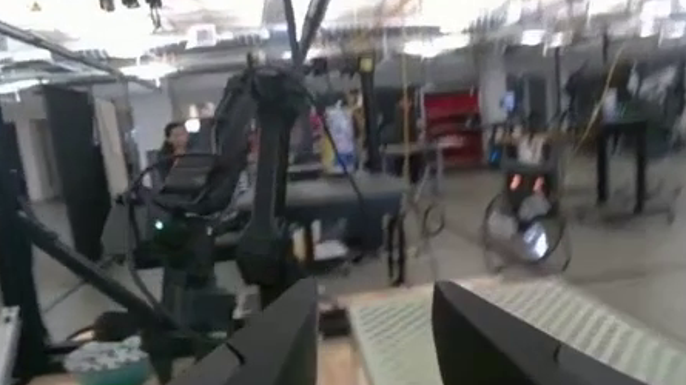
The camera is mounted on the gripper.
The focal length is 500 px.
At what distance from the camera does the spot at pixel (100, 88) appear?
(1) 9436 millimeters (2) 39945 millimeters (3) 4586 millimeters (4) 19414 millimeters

(3)

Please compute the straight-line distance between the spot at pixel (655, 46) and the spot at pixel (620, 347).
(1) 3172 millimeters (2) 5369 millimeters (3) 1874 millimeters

(2)

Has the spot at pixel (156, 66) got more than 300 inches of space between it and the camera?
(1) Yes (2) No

(2)

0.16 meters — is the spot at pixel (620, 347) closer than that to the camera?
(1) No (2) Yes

(1)

